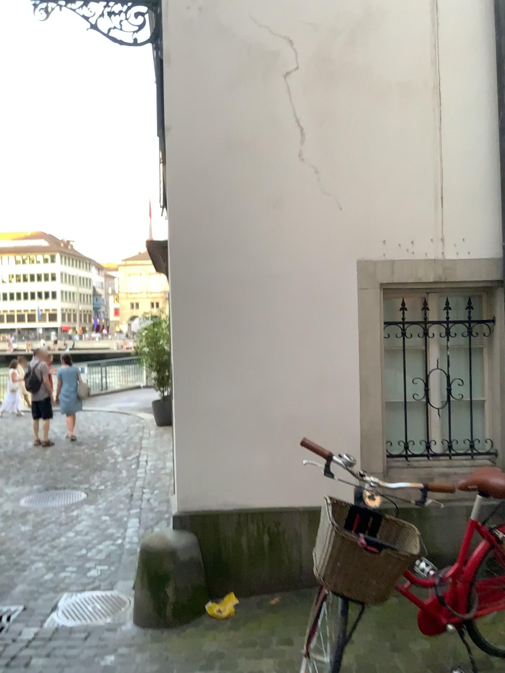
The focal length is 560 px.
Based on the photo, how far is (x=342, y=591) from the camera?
2051mm

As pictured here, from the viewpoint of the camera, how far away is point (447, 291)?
3883 millimetres

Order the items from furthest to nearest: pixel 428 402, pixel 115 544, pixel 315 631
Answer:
pixel 115 544, pixel 428 402, pixel 315 631

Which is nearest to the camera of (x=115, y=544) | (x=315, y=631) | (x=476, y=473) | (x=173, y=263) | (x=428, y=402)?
(x=476, y=473)

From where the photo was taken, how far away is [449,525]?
3.47 m

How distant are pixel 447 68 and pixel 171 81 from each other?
5.88 feet

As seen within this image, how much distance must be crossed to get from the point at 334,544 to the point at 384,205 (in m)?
2.31

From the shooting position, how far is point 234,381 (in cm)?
363

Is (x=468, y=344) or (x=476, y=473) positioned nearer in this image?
(x=476, y=473)

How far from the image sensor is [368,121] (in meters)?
3.64

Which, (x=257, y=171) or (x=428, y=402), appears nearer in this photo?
(x=257, y=171)

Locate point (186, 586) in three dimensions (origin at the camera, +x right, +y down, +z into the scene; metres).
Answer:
(-0.39, 1.53, 3.35)

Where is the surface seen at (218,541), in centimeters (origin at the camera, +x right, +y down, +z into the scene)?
(-21, 136, 359)

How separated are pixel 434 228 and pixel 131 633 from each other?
3036 millimetres

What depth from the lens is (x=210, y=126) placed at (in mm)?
3604

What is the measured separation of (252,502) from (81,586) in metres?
1.39

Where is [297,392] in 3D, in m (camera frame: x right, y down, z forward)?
(0.30, 0.40, 3.63)

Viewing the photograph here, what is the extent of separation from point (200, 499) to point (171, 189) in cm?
201

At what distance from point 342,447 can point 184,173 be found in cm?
203

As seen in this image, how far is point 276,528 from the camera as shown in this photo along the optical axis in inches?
142

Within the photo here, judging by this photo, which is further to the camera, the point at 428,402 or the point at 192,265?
the point at 428,402

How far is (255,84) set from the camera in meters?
3.62

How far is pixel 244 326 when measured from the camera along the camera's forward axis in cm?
362
